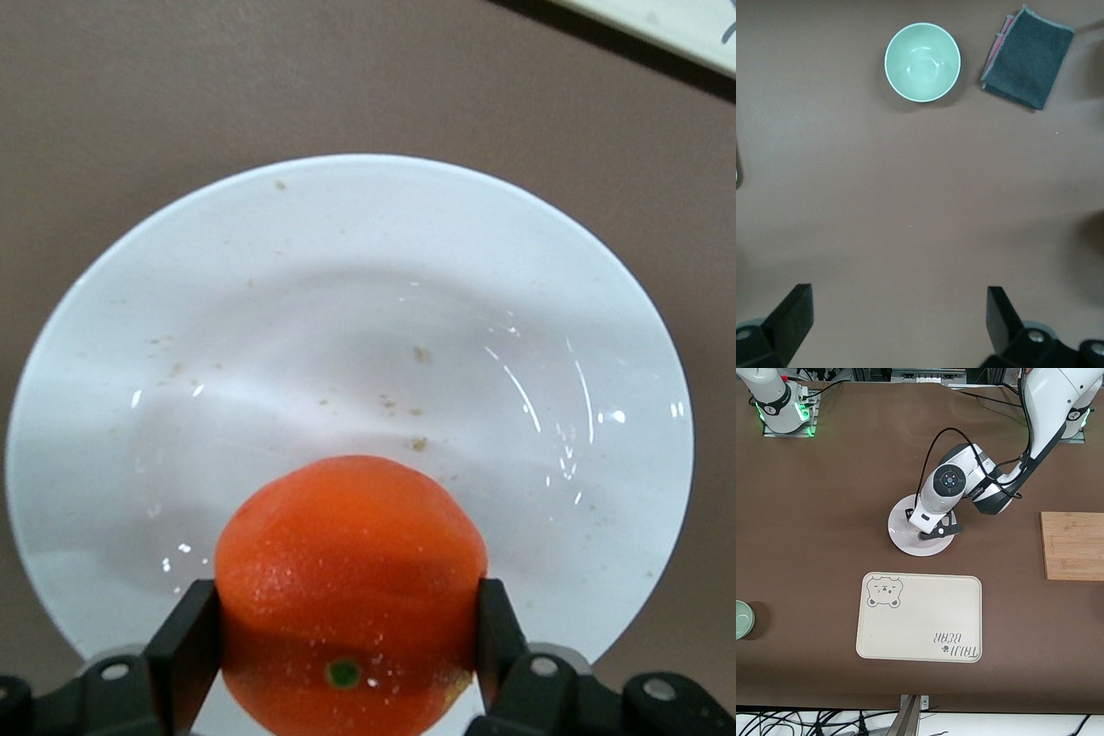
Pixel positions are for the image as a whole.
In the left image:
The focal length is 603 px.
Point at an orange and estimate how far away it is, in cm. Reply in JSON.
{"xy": [350, 595], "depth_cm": 13.5}
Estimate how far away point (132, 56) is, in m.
0.179
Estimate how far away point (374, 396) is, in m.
0.212
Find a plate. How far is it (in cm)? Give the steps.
Position in the image: (181, 390)
Edges: (13, 405), (690, 410)
Apparent size = √((690 - 13)² + (410 - 405)²) = 677 px
Real size ≈ 21.9 cm
Depth = focal length · real size / apparent size = 603 · 21.9 / 677 = 19.5 cm
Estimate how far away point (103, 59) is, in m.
0.179
